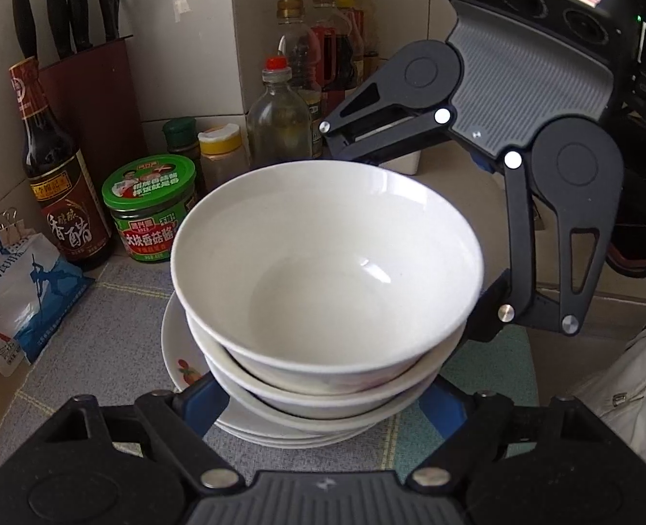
farther from camera: the point at <94, 226> than the point at <264, 405>? (Y/N)

Y

Is the point at <403, 252> farther from the camera than the point at <127, 348>, or is it the other way around?

the point at <127, 348>

How far from the camera would you say the point at <344, 185> is? Round it. Don't use digits.

seventeen centimetres

Which is closer to where the photo was taken from, the point at <95, 146> or the point at <567, 153>?

the point at <567, 153>

